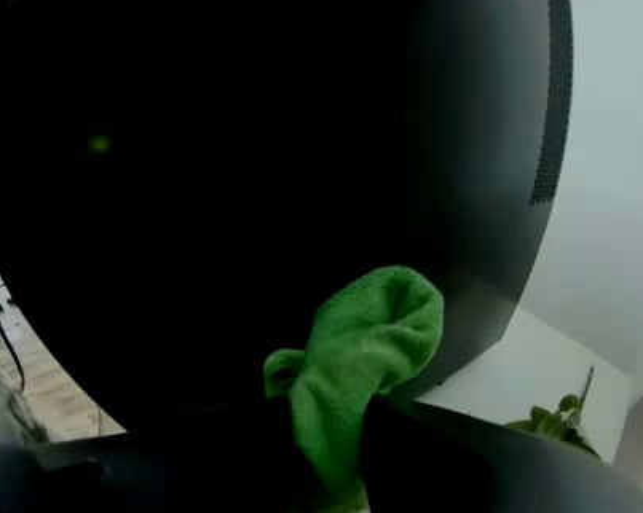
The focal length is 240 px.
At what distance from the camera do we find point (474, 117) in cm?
10.3

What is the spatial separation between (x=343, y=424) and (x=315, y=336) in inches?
1.53

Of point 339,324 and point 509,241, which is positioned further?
point 509,241

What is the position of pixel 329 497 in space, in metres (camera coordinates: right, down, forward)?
(0.002, 0.110, 0.080)

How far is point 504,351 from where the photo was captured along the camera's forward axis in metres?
0.26

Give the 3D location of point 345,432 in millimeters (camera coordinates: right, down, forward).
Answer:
(9, 73, 84)

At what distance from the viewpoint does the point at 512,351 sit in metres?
0.26

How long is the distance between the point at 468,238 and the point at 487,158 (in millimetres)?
49

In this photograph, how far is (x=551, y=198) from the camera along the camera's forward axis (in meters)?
0.18

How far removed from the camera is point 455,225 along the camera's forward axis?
12.8cm

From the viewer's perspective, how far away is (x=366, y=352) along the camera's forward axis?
9.1 cm

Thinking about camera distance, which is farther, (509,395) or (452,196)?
(509,395)

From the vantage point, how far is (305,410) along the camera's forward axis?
81mm

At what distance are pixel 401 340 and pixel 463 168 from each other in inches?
3.69

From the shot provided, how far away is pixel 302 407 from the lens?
82mm

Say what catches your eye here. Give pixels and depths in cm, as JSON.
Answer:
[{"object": "green cloth", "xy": [362, 344], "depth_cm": 9.3}]

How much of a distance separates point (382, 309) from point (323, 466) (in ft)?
0.24
